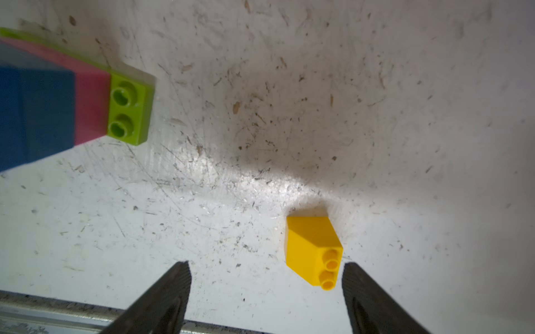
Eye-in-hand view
### Tell me which way, left or right, the TCP should go for the yellow lego brick at (313, 246).
right

### How far in front of the end effector tip, along its axis, is the yellow lego brick at (313, 246)?
19 millimetres

### how far left right up down to get on the pink brick at (93, 79)
77 millimetres left and 83 millimetres up

### In the wrist camera image, does the gripper need to move up or down to point straight at the lime green brick at (131, 93)?
up

### How far forward of the tool tip is the pink brick at (93, 79), along the tool axis?
28 millimetres

### From the fingertips, how far forward (along the gripper axis) is the lime green brick at (131, 93)?
35 millimetres

